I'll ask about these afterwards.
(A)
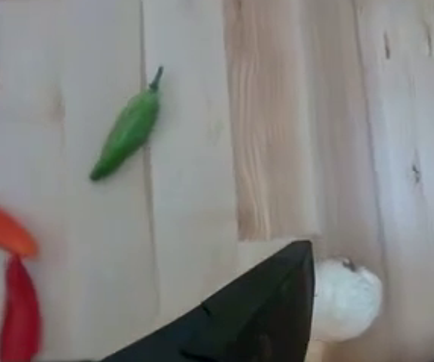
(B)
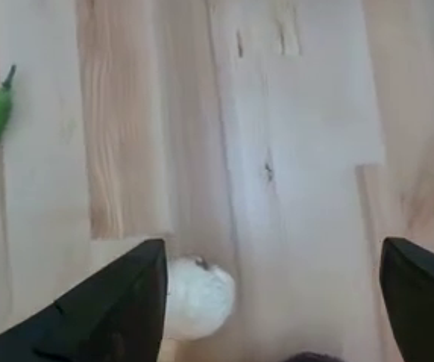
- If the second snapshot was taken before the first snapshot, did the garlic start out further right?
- No.
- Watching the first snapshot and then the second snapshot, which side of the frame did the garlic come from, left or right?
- Right.
